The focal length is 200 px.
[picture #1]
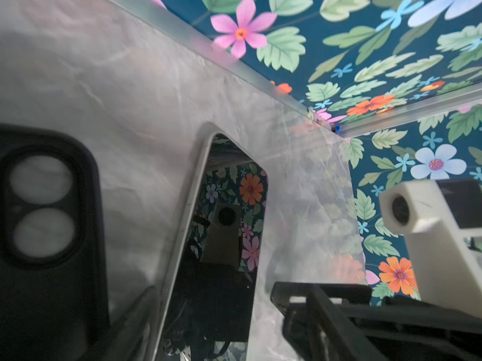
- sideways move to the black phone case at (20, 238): 72 millimetres to the left
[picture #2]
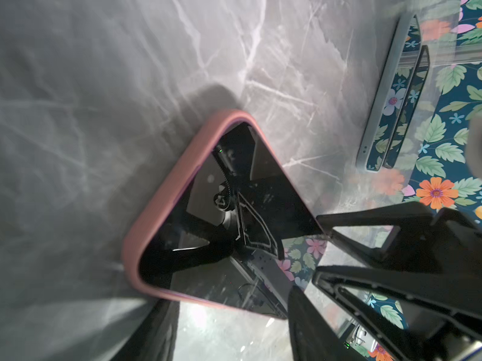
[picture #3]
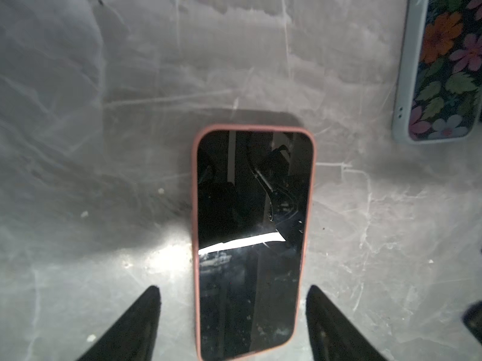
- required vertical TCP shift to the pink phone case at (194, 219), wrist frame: 20 millimetres up
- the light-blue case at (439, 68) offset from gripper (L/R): 140 millimetres to the right
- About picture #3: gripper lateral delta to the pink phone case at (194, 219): 22 millimetres to the left
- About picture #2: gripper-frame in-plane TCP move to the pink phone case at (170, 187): 23 millimetres to the left, then 53 millimetres up
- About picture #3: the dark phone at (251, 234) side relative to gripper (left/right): right
